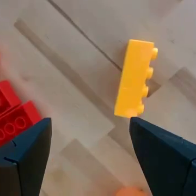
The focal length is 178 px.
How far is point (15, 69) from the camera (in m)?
0.202
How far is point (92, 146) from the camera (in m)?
0.199
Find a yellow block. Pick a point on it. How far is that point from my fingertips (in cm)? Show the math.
Where the fingertips would meet: pixel (95, 127), depth ≈ 10.9 cm
Yellow block: pixel (136, 79), depth ≈ 14.4 cm
Forward = object depth − fingertip depth = 14.4 − 10.9 = 3.5 cm
Right of the fingertips ≈ 3.7 cm
Down from the fingertips ≈ -3.3 cm
Distance = √(forward² + right² + down²) = √(3.5² + 3.7² + (-3.3)²) = 6.1 cm
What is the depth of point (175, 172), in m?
0.070
